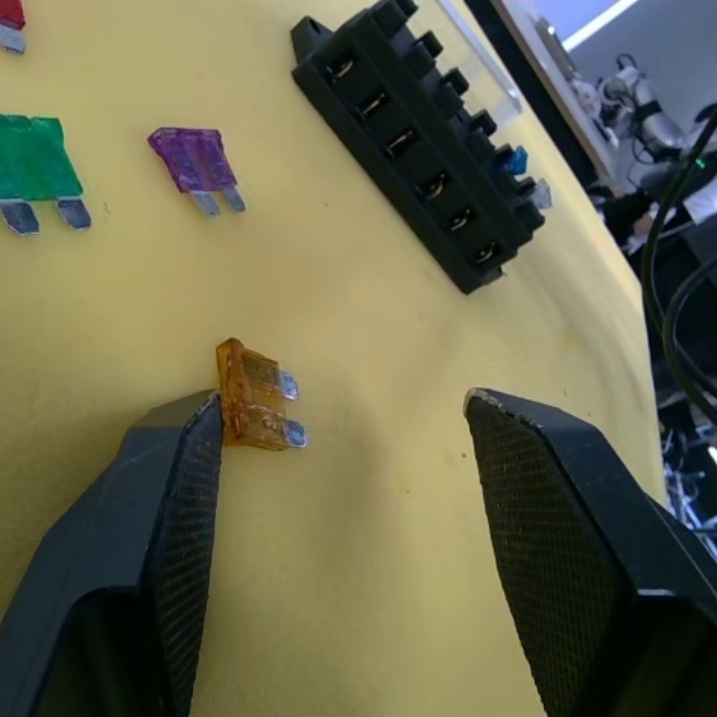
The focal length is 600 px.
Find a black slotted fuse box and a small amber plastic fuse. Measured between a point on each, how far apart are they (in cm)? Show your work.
Black slotted fuse box: at (416, 146), depth ≈ 19.9 cm
Small amber plastic fuse: at (252, 400), depth ≈ 10.4 cm
Difference across the image ≈ 9.2 cm
Depth difference = 19.9 - 10.4 = 9.5 cm
Straight-line distance = √(difference across the image² + depth difference²) = √(9.2² + 9.5²) = 13.2 cm
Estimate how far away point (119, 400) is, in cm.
9.2
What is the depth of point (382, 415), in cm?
13.8
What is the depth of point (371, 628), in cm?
10.4
